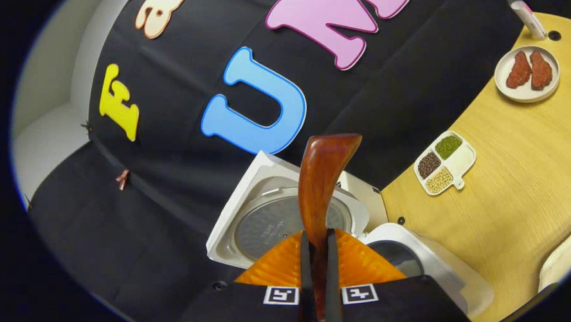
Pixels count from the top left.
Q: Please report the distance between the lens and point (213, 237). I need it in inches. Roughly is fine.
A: ~12 inches
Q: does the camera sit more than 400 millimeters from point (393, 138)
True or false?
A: True
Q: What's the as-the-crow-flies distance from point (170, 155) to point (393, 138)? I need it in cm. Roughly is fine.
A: ~77 centimeters
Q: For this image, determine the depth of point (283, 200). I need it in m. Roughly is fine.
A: ~0.27 meters
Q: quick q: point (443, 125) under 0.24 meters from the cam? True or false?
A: False
